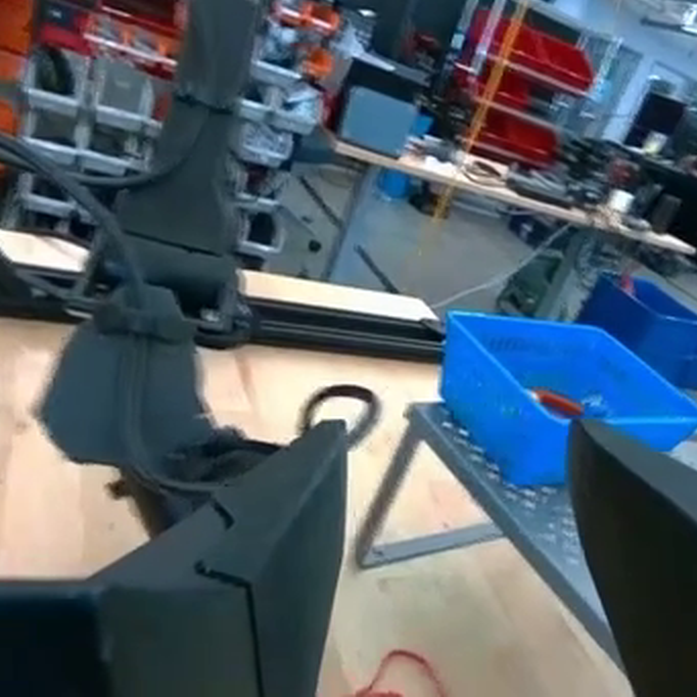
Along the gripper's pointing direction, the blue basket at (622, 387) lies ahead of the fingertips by 34.0 cm.
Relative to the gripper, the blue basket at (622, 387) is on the right.
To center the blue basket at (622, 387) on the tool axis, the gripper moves 15.6 cm to the right and 15.1 cm down.
